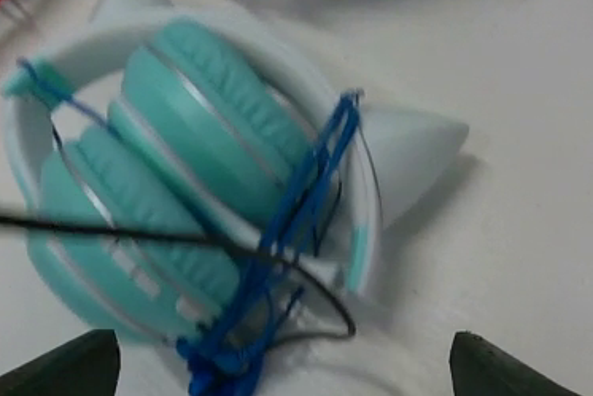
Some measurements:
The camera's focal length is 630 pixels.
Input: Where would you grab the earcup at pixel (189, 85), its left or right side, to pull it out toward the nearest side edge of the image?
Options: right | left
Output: left
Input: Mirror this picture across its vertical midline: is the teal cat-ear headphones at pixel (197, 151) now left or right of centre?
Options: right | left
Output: right
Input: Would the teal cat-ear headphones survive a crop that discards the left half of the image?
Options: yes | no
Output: no
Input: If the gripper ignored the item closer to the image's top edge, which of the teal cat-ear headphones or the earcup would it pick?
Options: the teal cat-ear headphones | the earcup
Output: the teal cat-ear headphones
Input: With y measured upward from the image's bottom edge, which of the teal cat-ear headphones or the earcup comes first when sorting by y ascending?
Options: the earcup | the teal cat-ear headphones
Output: the teal cat-ear headphones
